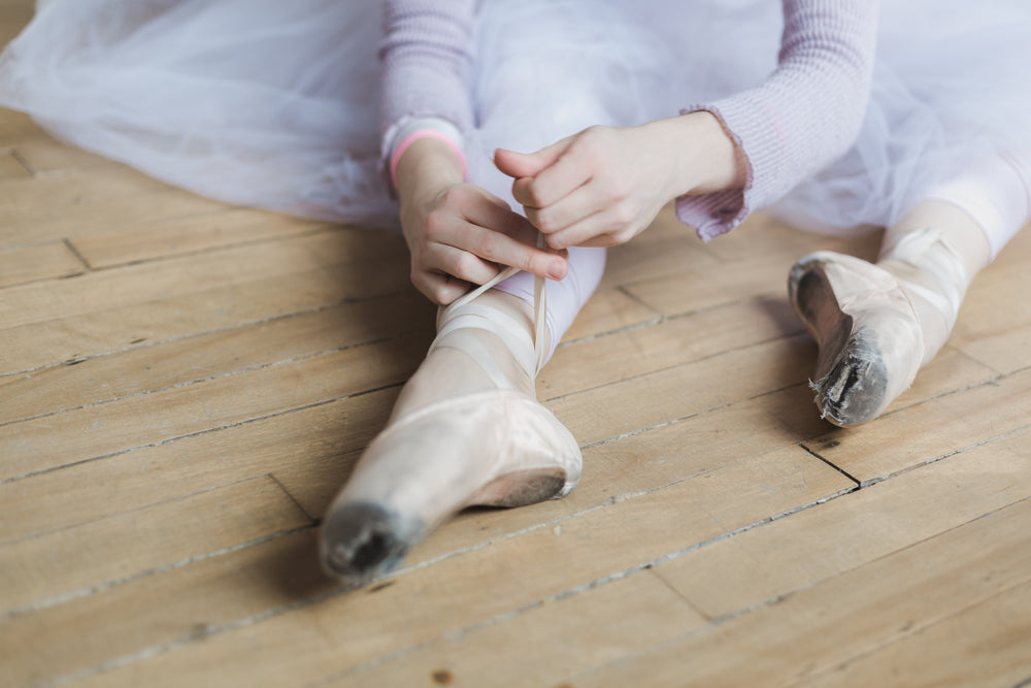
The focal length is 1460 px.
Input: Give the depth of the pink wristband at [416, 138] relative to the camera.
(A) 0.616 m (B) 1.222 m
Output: B
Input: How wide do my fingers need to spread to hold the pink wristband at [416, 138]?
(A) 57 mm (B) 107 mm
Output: A
